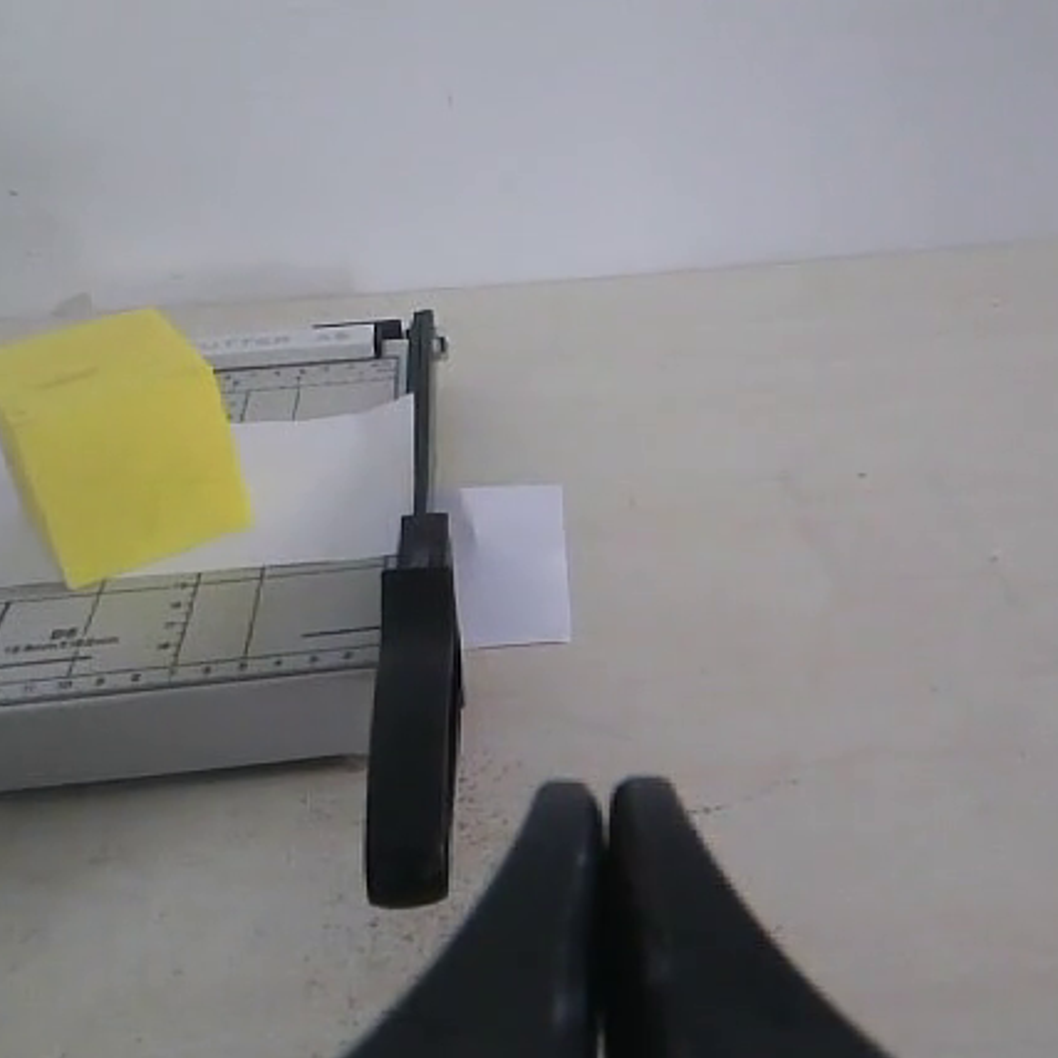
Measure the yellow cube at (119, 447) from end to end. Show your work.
True size: about 8.3 cm
Edge pixels: (75, 325), (159, 558)
Size in pixels = sqrt((159 - 75)^2 + (558 - 325)^2) = 248 px
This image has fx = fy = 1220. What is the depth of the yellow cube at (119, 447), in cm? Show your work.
Distance = focal length * true size / size in pixels = 1220 * 8.3 / 248 = 40.8 cm
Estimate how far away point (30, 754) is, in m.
0.358
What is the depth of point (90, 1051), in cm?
30.2
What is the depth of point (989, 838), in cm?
34.4
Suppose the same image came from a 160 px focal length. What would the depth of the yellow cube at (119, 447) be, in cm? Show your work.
Distance = focal length * true size / size in pixels = 160 * 8.3 / 248 = 5.4 cm
